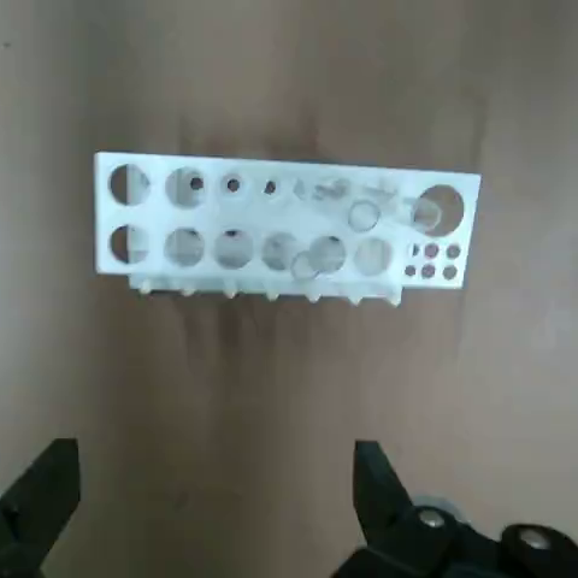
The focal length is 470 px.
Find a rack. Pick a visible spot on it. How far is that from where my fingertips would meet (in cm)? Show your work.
Where the fingertips would meet: at (219, 447), depth ≈ 15.6 cm
Rack: at (217, 229), depth ≈ 27.1 cm
Forward = object depth - fingertip depth = 27.1 - 15.6 = 11.5 cm
Right of the fingertips ≈ -0.7 cm
Down from the fingertips ≈ -8.9 cm
Distance = √(forward² + right² + down²) = √(11.5² + (-0.7)² + (-8.9)²) = 14.6 cm
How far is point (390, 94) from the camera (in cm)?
34.7
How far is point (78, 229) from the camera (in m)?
0.364
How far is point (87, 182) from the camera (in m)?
0.355
